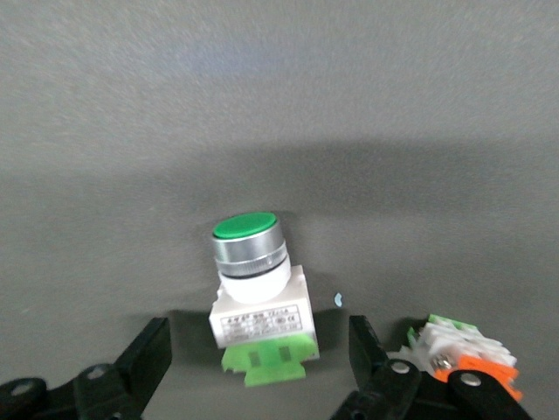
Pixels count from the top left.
Give me the depth of the spot at (189, 298). A rough figure will do. Answer in a sentence. From the viewpoint of this photo, the spot at (189, 298) is 15 centimetres away.
what depth is the spot at (105, 249) at
A rough figure will do. Answer in a sentence. The spot at (105, 249) has a depth from the camera of 14 centimetres.
how far the spot at (316, 247) from the spot at (530, 96)
A rough figure will do. Answer in a sentence. distance from the spot at (316, 247) to the spot at (530, 96) is roughly 10 centimetres
